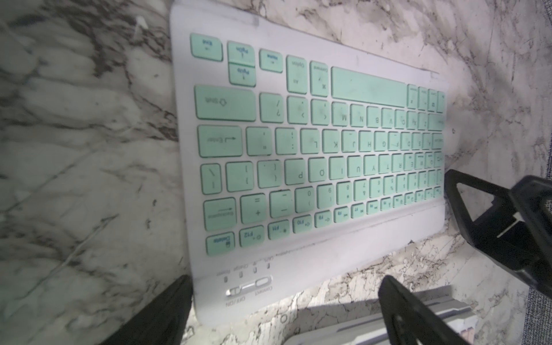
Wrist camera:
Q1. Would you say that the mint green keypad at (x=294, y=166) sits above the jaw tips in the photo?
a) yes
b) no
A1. a)

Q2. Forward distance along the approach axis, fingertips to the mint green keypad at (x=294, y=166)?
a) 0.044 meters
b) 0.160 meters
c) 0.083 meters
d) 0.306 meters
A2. a)

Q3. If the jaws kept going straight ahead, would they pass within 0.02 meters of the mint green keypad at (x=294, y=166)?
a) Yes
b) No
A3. b)

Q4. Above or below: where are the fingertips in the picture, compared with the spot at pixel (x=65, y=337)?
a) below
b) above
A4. b)

